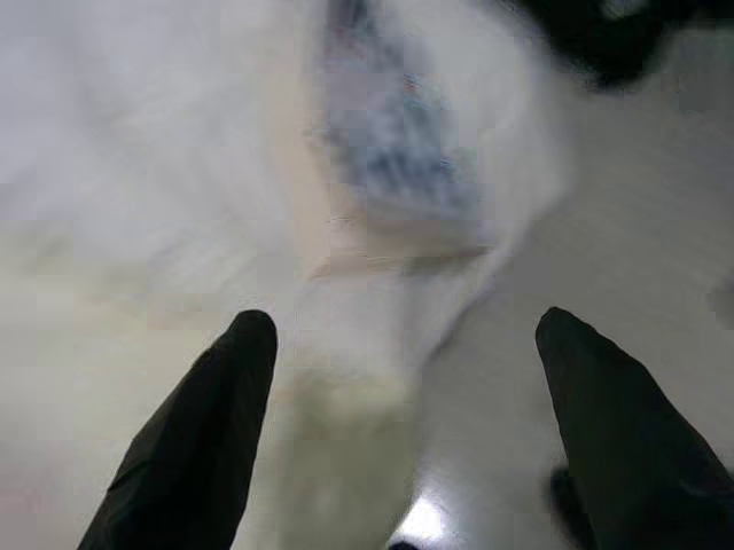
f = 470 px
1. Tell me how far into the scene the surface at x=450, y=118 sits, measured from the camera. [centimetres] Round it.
36
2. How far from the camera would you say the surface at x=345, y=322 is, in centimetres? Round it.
26
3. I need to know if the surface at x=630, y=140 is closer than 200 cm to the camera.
yes
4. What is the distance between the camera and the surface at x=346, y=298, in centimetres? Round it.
26
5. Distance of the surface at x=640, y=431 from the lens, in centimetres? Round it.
7
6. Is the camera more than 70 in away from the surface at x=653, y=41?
no
